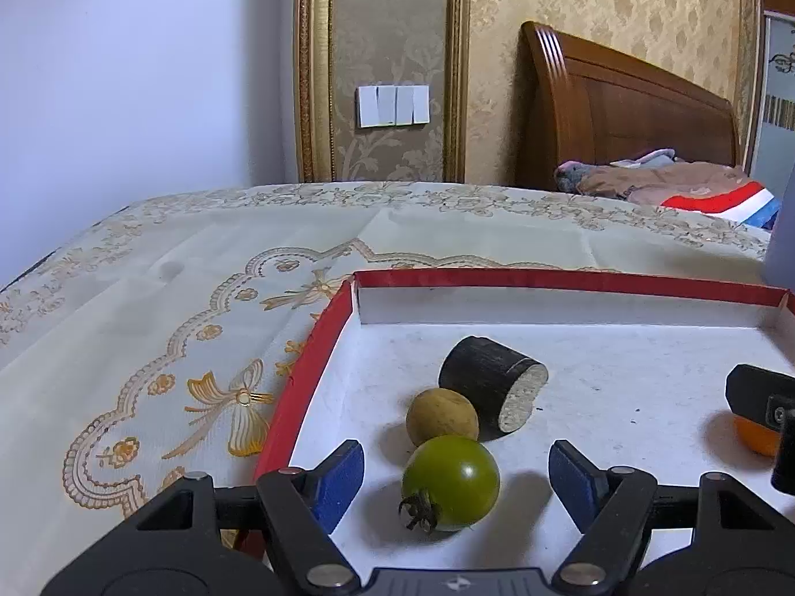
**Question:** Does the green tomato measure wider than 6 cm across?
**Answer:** No.

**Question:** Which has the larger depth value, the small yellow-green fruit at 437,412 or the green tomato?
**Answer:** The small yellow-green fruit.

